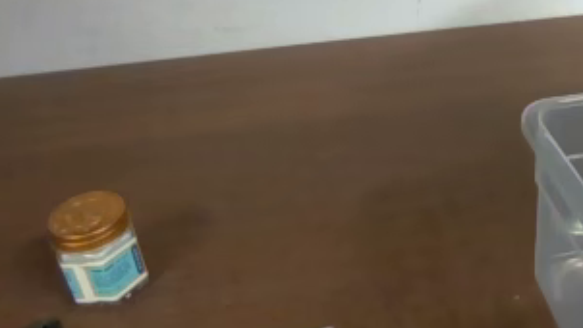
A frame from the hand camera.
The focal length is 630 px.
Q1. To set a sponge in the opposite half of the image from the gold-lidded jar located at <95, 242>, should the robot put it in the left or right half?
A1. Right

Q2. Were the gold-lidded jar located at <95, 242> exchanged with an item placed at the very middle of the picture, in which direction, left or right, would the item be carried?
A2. Left

